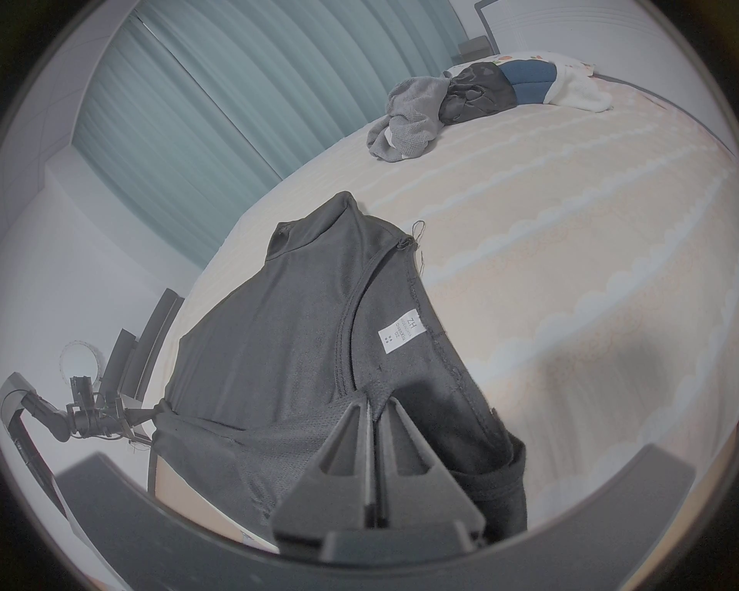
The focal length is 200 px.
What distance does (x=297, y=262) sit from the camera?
0.878 ft

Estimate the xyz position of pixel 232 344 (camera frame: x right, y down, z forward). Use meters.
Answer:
(-0.194, 0.070, 0.245)

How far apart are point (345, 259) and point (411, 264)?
7.6 centimetres

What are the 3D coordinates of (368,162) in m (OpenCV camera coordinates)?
(-0.001, -0.293, 0.390)

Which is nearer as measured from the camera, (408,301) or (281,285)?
(408,301)

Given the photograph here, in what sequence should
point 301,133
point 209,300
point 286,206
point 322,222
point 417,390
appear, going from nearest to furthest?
1. point 417,390
2. point 322,222
3. point 209,300
4. point 286,206
5. point 301,133

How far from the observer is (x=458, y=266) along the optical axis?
0.140 m

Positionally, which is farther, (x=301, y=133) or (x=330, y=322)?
(x=301, y=133)

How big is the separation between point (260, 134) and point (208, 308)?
4.421 feet

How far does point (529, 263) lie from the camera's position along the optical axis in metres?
0.111

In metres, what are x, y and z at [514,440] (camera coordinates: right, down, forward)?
(0.067, 0.067, 0.067)

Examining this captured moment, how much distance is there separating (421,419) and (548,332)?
0.084 metres

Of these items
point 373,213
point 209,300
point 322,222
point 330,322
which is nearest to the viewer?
point 330,322

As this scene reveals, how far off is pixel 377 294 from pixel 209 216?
7.072ft

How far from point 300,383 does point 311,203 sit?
15.62 inches

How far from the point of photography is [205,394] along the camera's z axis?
218mm

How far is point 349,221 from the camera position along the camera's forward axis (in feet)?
0.794

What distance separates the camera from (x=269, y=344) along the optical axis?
199 millimetres

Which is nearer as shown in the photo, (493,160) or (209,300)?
(493,160)

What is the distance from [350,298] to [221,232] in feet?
7.172

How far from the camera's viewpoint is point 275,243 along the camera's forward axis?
33.1 centimetres

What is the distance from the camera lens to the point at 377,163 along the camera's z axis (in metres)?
0.356

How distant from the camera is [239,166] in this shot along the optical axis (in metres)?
1.203
